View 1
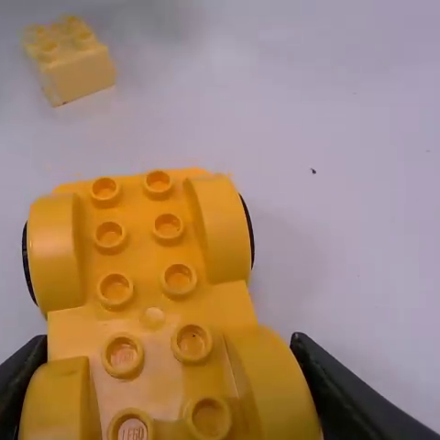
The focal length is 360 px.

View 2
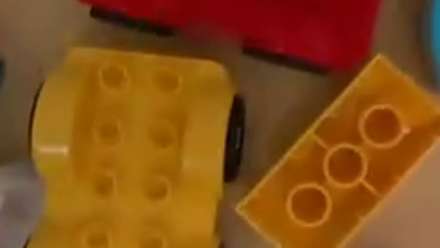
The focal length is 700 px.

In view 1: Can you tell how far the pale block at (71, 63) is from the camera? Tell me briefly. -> Estimated at 0.158 m.
